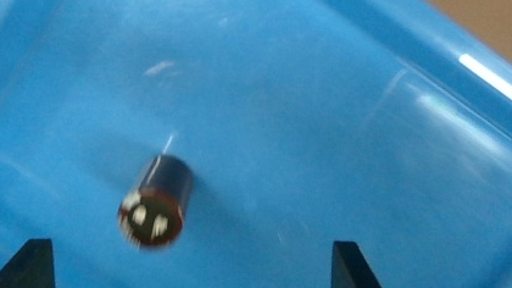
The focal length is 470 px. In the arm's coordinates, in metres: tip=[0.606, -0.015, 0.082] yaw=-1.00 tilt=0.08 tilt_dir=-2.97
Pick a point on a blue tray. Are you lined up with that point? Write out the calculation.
Blue tray: at (316, 97)
Where the gripper would land: (208, 175)
Offset right in the image ≈ 0.056 m
Offset up in the image ≈ 0.043 m
Image right, in the arm's axes = (cos(yaw), sin(yaw)) = (cos(-1.00), sin(-1.00)) = (0.540, -0.841)
Image up, in the arm's axes = (-sin(yaw), cos(yaw)) = (0.841, 0.540)
Move = offset right × image right + offset up × image up = 0.056 × (0.540, -0.841) + 0.043 × (0.841, 0.540) = (0.066, -0.024) m
New position = tip + move = (0.606, -0.015) + (0.066, -0.024) = (0.672, -0.039) m
Length of the move = √(0.066² + (-0.024)²) = 0.070 m
Lined up (within 0.02 m)? 0.070 ≥ 0.02, so no
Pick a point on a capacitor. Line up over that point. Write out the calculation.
Capacitor: at (157, 199)
Where the gripper would land: (208, 175)
Offset right in the image ≈ -0.020 m
Offset up in the image ≈ 0.006 m (measured in the arm's xy plane; from this camera angle, the point appears below the landing spot)
Image right, in the arm's axes = (cos(yaw), sin(yaw)) = (cos(-1.00), sin(-1.00)) = (0.540, -0.841)
Image up, in the arm's axes = (-sin(yaw), cos(yaw)) = (0.841, 0.540)
Move = offset right × image right + offset up × image up = -0.020 × (0.540, -0.841) + 0.006 × (0.841, 0.540) = (-0.006, 0.020) m
New position = tip + move = (0.606, -0.015) + (-0.006, 0.020) = (0.600, 0.005) m
Length of the move = √((-0.006)² + 0.020²) = 0.021 m
Lined up to begin with (within 0.02 m)? 0.021 ≥ 0.02, so no
